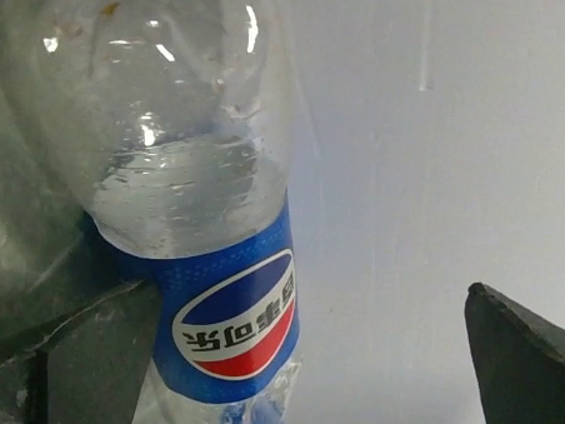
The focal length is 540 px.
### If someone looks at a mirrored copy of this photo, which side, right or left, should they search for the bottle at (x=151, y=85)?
right

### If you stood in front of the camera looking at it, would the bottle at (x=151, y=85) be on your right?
yes

